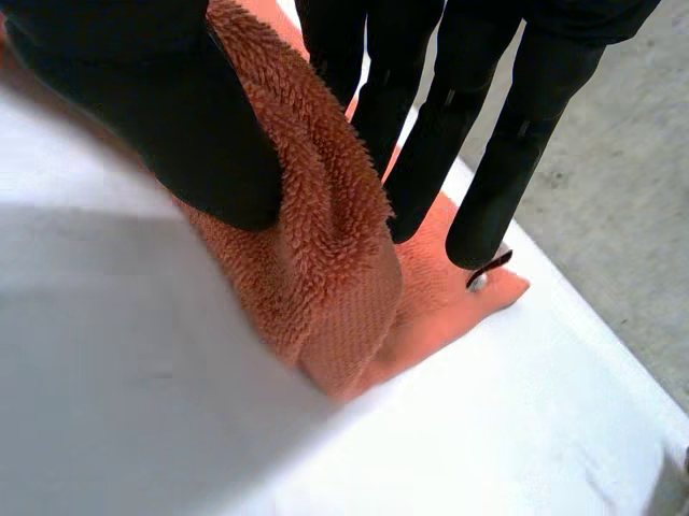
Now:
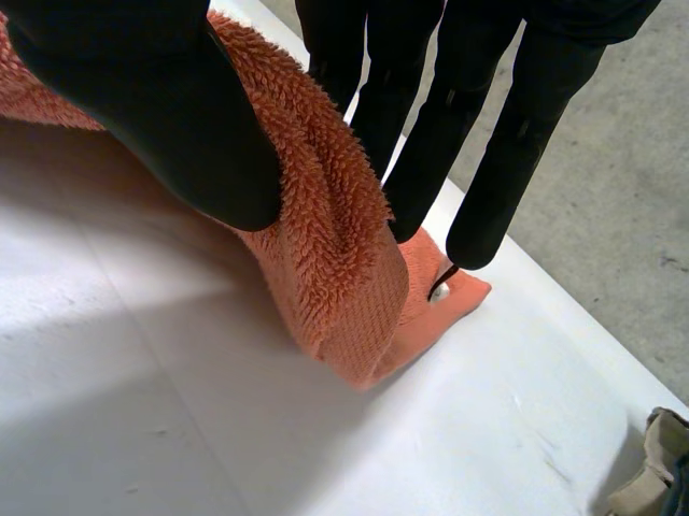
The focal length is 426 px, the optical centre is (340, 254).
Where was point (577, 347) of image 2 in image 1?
[607, 365]
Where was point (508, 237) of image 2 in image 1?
[532, 244]
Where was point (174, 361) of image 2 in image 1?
[184, 297]
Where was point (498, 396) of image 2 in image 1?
[534, 400]
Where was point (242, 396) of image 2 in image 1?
[260, 350]
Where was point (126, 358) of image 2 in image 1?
[127, 283]
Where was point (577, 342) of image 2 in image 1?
[606, 360]
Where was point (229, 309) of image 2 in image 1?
hidden
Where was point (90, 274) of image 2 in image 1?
[97, 186]
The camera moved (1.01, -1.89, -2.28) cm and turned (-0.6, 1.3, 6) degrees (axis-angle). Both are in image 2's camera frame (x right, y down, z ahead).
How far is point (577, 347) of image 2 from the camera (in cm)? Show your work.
Same point in image 1: (607, 365)
Lens distortion: small
With the camera's turn undone = (607, 365) rotated by (0.6, -1.3, -6) degrees = (603, 331)
Disparity in x = 603 - 577 = 26 px
Pixels from centre = 603 - 340 = 263 px
Depth = (focal length * move right - pixels from centre * move ahead) / disparity = (426 * 1.01 - 263 * (-2.28)) / 26 = (430.26 - (-599.64)) / 26 = 1029.9 / 26 = 39.6 cm
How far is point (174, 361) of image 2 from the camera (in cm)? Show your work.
Same point in image 1: (184, 297)
Lens distortion: small
With the camera's turn undone = (184, 297) rotated by (0.6, -1.3, -6) degrees = (178, 310)
Disparity in y = 310 - 361 = -51 px
Pixels from centre = 310 - 254 = 56 px
Depth = (focal length * move down - pixels from centre * move ahead) / disparity = (426 * (-1.89) - 56 * (-2.28)) / (-51) = (-805.14 - (-127.68)) / (-51) = -677.46 / (-51) = 13.3 cm
